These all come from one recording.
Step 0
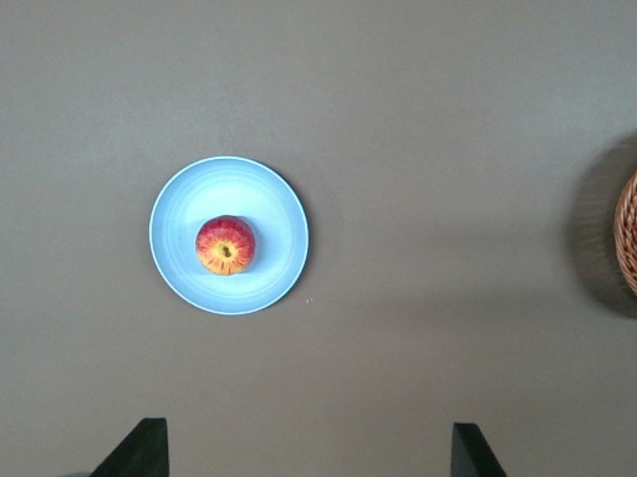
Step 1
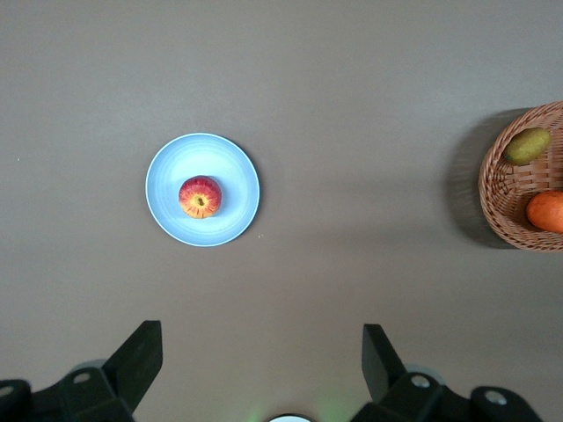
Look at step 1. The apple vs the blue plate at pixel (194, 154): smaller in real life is the apple.
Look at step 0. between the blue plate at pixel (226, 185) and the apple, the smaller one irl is the apple.
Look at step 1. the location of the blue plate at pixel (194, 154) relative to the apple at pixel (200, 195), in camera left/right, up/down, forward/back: 2.1 cm left, 7.5 cm up and 4.6 cm forward
